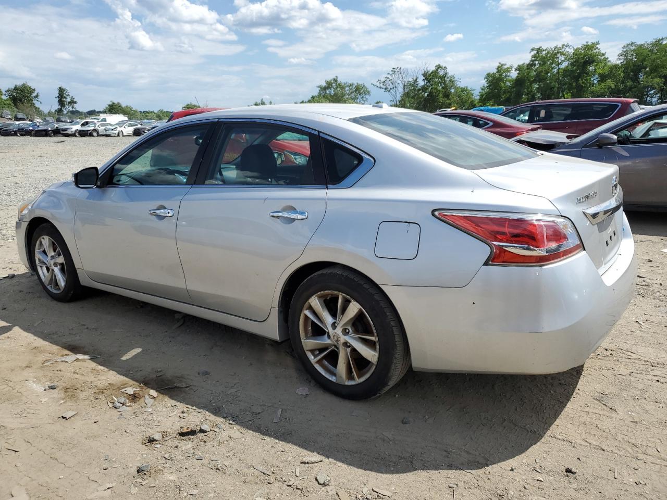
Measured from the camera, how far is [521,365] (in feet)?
8.42

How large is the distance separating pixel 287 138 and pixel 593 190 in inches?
69.7

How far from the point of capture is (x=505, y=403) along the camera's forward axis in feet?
9.98

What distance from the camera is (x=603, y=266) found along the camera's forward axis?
279 centimetres

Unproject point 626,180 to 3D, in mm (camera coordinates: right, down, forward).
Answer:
(3726, -878, 6945)

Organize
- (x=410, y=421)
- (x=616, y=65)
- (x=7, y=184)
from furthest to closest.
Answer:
(x=616, y=65) > (x=7, y=184) > (x=410, y=421)

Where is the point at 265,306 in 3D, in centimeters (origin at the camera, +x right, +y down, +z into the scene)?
(-41, 34, 332)

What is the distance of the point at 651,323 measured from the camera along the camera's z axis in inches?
156

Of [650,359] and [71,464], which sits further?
[650,359]

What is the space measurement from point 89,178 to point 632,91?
52.3 m

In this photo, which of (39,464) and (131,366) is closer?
(39,464)

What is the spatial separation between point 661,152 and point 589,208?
5034 millimetres

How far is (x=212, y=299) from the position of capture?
3590 millimetres

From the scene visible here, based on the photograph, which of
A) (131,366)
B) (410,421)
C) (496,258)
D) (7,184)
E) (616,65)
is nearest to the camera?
(496,258)

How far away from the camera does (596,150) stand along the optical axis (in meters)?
7.20

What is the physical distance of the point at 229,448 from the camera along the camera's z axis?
2.76 metres

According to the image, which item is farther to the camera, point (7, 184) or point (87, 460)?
point (7, 184)

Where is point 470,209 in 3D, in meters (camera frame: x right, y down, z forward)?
(0.64, -0.19, 2.55)

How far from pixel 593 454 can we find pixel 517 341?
67 centimetres

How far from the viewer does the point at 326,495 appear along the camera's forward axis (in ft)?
7.89

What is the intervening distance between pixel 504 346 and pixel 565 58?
51.6 m

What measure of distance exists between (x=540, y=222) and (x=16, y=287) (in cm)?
498

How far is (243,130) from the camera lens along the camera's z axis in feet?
11.8
